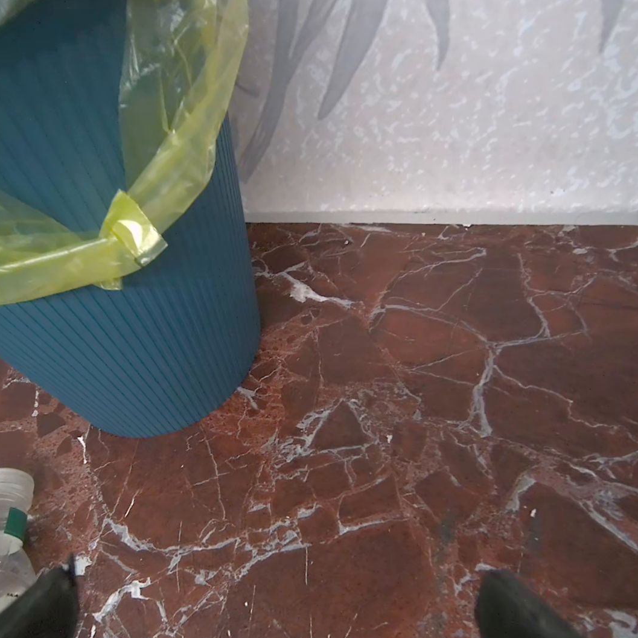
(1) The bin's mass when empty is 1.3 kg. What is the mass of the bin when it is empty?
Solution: 1.3 kg
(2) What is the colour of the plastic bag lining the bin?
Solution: Translucent yellow
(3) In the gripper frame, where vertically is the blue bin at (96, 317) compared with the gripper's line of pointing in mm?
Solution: 4 mm up.
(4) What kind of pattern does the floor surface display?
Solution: A veined, marble-like pattern
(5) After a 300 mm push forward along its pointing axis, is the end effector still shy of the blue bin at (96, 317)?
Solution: No.
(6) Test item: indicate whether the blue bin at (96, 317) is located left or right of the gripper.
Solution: Left.
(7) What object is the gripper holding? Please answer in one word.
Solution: Nothing
